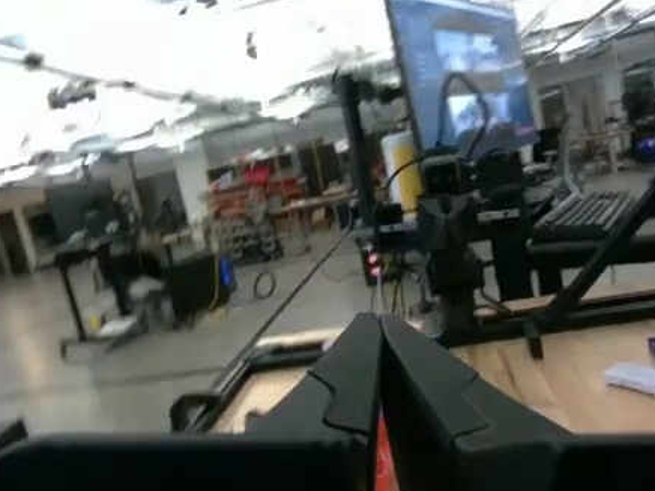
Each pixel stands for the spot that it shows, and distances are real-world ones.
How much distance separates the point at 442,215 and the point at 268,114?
4480 millimetres

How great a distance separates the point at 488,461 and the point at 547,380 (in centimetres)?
60.4

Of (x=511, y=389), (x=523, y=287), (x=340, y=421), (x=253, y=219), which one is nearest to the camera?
(x=340, y=421)

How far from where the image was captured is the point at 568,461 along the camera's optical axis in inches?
1.38

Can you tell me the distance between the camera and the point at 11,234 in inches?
188.11

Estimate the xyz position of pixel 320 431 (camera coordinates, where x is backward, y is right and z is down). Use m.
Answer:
(-0.058, -0.001, 0.022)

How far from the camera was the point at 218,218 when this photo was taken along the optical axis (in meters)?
4.86

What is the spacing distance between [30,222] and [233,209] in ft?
6.56

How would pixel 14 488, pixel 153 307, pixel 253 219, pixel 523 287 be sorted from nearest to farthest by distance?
pixel 14 488 < pixel 523 287 < pixel 153 307 < pixel 253 219

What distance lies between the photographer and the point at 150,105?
185.10 inches

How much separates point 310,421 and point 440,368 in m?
0.03

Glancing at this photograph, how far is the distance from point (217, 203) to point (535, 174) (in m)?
3.91

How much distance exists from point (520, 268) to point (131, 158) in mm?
4473

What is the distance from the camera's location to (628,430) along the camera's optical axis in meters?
0.47

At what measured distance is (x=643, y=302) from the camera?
723mm

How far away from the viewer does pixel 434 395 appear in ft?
0.22

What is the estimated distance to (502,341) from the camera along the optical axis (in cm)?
71.8

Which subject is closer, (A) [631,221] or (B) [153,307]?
(A) [631,221]

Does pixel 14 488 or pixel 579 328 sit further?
pixel 579 328

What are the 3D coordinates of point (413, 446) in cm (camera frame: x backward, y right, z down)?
(-7.4, 1.3, 3.1)

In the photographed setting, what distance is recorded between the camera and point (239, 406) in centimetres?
69.1

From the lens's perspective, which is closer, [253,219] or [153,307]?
[153,307]

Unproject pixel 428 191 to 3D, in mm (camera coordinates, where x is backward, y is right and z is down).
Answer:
(-630, 132, -70)
